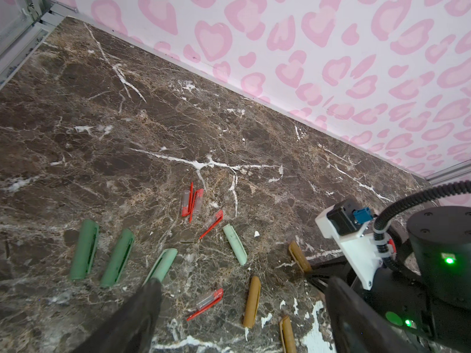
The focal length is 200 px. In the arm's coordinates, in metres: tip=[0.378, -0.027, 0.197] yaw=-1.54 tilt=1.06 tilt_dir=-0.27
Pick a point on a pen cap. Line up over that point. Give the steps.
Pen cap: at (119, 256)
Where the gripper would land: (174, 293)
Gap right in the picture ≈ -0.067 m
Gap up in the picture ≈ 0.035 m
Picture right, in the arm's axes = (cos(yaw), sin(yaw)) = (cos(-1.54), sin(-1.54)) = (0.031, -1.000)
Picture up, in the arm's axes = (-sin(yaw), cos(yaw)) = (1.000, 0.031)
Move = gap right × picture right + gap up × picture up = -0.067 × (0.031, -1.000) + 0.035 × (1.000, 0.031) = (0.033, 0.068) m
Target = tip + move = (0.378, -0.027) + (0.033, 0.068) = (0.411, 0.041) m
Length of the move = √(0.033² + 0.068²) = 0.076 m
Lined up already (within 0.02 m)? 0.076 ≥ 0.02, so no
